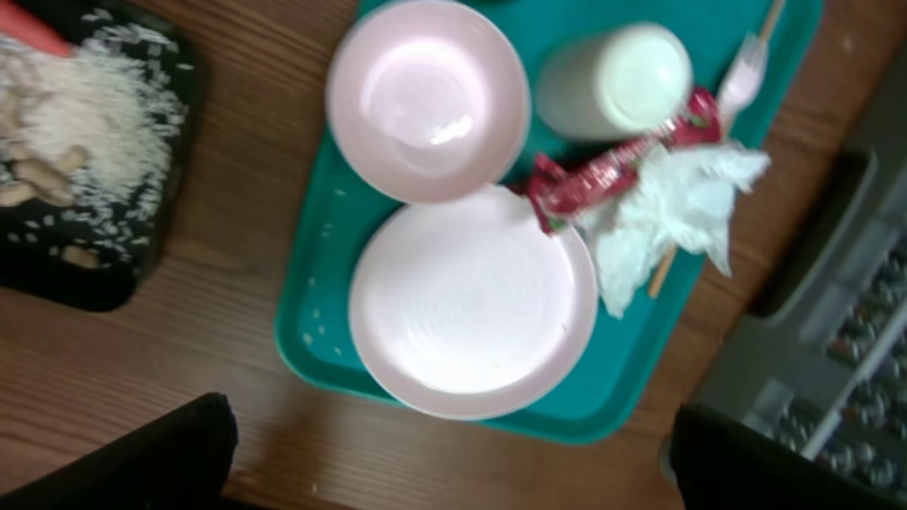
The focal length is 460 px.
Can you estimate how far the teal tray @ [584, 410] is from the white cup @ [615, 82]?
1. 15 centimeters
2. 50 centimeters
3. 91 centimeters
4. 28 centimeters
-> 4
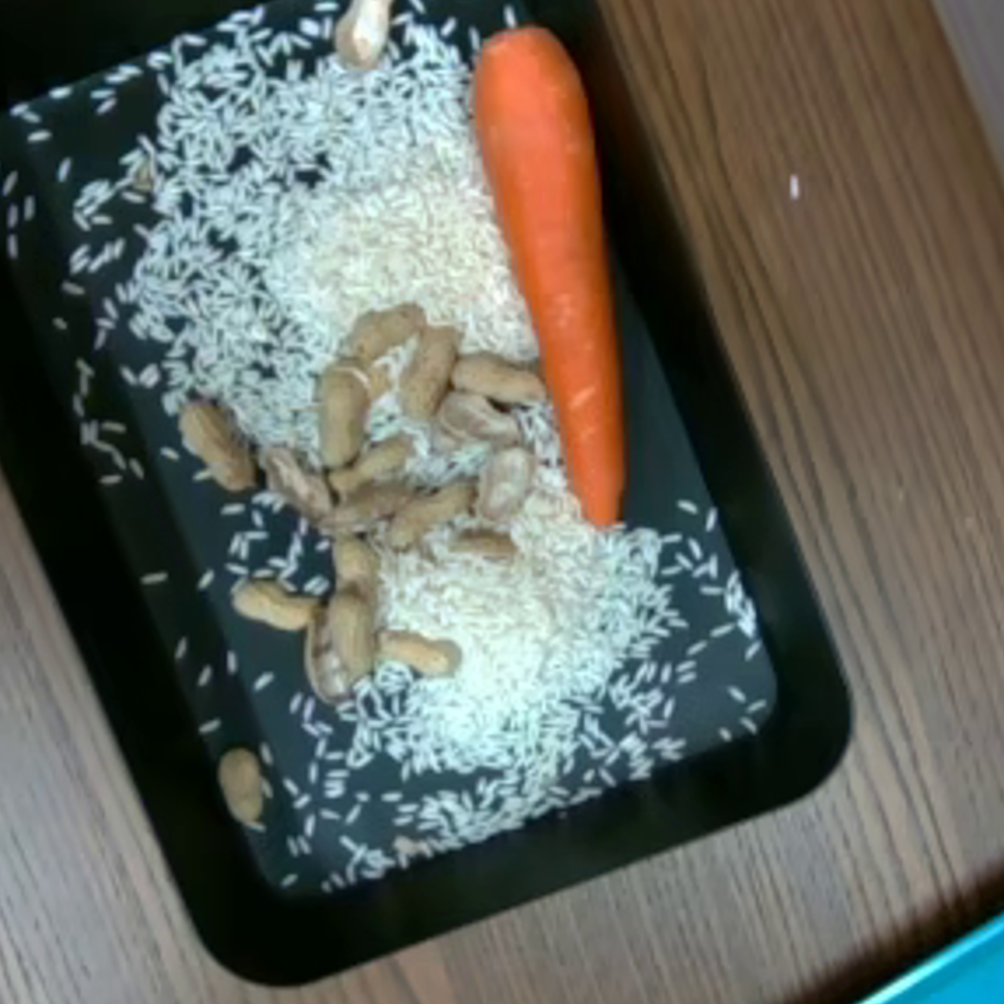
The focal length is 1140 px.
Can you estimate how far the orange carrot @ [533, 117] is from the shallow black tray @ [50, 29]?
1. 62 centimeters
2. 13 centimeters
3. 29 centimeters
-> 2
